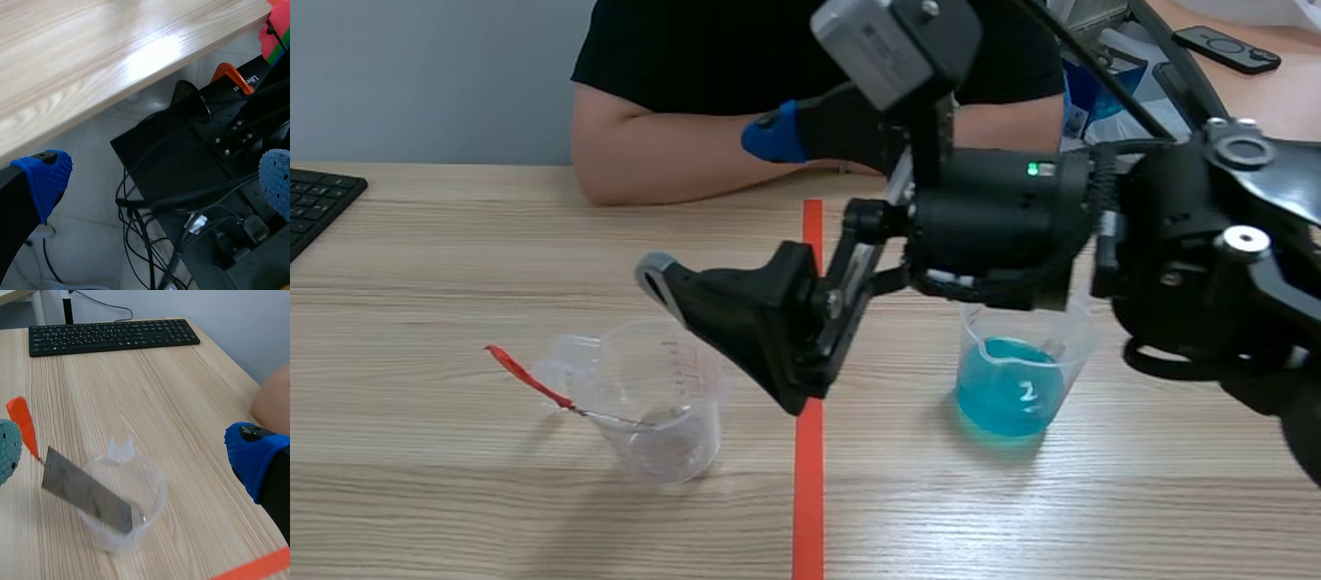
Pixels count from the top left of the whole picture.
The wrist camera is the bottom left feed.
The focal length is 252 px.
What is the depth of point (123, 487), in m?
0.35
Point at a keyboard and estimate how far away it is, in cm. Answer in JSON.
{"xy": [114, 336], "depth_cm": 61.8}
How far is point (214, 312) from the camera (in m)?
0.72
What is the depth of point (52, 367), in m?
0.53
